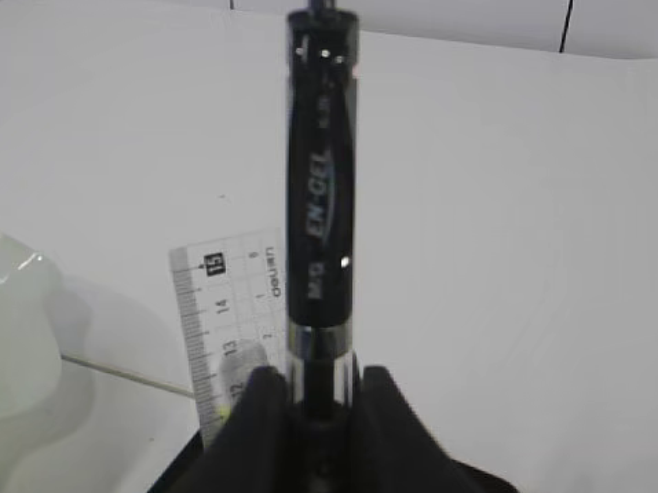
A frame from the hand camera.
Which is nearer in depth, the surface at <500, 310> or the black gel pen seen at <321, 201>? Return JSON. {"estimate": "black gel pen seen at <321, 201>"}
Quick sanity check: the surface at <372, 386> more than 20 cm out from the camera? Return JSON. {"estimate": false}
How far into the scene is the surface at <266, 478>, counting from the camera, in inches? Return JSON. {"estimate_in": 3.3}
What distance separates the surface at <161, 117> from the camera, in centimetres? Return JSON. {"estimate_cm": 57.4}
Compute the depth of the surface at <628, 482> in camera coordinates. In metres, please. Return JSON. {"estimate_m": 0.270}
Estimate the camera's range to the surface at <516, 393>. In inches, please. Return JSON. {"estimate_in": 12.2}
